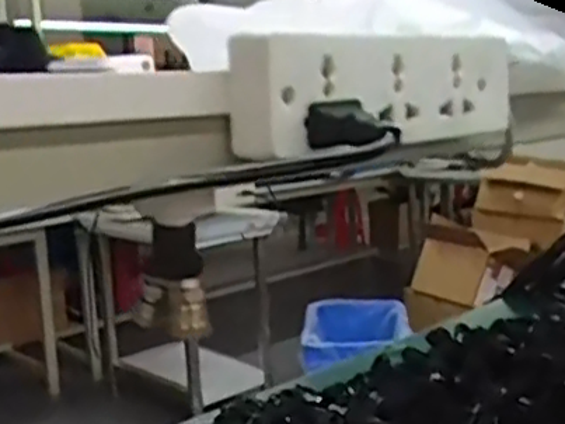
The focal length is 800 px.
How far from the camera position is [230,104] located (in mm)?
324

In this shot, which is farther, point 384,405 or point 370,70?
point 384,405

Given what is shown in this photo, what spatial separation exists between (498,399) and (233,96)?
66.1 cm

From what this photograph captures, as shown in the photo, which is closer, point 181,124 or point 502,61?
point 181,124

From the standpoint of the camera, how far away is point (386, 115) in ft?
1.147

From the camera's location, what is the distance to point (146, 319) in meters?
0.477

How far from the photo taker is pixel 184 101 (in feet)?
1.122

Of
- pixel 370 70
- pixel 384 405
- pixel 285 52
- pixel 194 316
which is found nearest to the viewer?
pixel 285 52

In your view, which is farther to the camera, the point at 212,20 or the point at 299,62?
the point at 212,20

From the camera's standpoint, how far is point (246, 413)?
1022mm

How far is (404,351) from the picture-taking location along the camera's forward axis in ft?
3.849

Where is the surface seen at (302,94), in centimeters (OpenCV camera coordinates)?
(0.8, -4.6, 31.5)

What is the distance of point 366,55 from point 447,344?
2.612ft

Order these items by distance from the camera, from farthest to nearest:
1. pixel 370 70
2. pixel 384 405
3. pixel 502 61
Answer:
pixel 384 405 → pixel 502 61 → pixel 370 70

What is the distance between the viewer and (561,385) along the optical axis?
2.994 feet

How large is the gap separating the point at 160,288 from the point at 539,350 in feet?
1.997

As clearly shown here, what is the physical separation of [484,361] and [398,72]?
0.668m

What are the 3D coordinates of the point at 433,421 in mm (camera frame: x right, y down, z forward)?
(165, 228, 861)

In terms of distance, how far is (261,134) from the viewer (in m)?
0.313

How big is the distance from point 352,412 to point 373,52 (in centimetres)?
59.8

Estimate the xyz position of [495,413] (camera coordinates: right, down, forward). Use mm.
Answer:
(230, 217, 851)

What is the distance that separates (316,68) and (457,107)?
95 mm

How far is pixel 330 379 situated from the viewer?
3.961 feet
